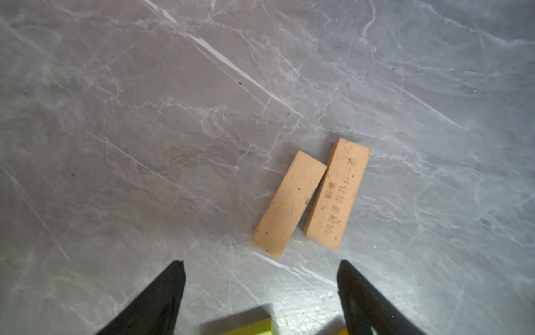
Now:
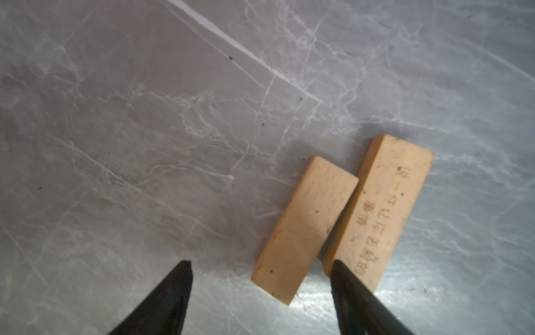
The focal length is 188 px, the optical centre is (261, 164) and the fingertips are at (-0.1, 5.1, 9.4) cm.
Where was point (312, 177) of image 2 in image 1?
[295, 165]
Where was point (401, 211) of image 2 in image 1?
[352, 187]
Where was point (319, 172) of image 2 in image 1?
[300, 161]
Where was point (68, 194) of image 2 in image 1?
[98, 180]
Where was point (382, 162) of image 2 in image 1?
[338, 155]
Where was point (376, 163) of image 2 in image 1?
[335, 156]
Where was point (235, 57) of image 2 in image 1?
[243, 82]
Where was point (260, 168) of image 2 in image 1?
[259, 161]
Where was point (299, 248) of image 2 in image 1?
[287, 215]
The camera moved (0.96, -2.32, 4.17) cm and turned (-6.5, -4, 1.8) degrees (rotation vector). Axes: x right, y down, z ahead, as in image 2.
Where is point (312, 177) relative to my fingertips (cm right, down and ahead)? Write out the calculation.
Same point in image 1: (295, 165)
Lens distortion: small
With the camera's turn undone = (295, 165) rotated by (6.5, 4, -1.8) degrees = (309, 142)
Shift in y = 142 - 177 = -35 px
Pixels from centre = 142 - 164 = -22 px
Depth = (focal length * move down - pixels from centre * move ahead) / shift = (188 * (-2.32) - (-22) * 4.17) / (-35) = (-436.16 - (-91.74)) / (-35) = -344.42 / (-35) = 9.8 cm
Right of the camera = (x - centre x) * depth / focal length = (312 - 261) * 9.8 / 188 = 2.7 cm
Down from the camera = (y - centre y) * depth / focal length = (177 - 164) * 9.8 / 188 = 0.7 cm
Offset = (right, down, depth) - fingertips = (2.7, 0.7, 9.8) - (-0.1, 5.1, 9.4) = (2.8, -4.4, 0.4) cm
Between the fingers? no
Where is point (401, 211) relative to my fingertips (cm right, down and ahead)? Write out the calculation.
Same point in image 1: (352, 187)
Lens distortion: small
With the camera's turn undone = (352, 187) rotated by (6.5, 4, -1.8) degrees = (368, 163)
Shift in y = 163 - 211 = -48 px
Pixels from centre = 163 - 164 = -1 px
Depth = (focal length * move down - pixels from centre * move ahead) / shift = (188 * (-2.32) - (-1) * 4.17) / (-48) = (-436.16 - (-4.17)) / (-48) = -431.99 / (-48) = 9.0 cm
Right of the camera ≈ 6.8 cm
Down from the camera ≈ 2.1 cm
Offset = (right, down, depth) - fingertips = (6.8, 2.1, 9.0) - (-0.1, 5.1, 9.4) = (6.9, -3.0, -0.4) cm
Between the fingers? no
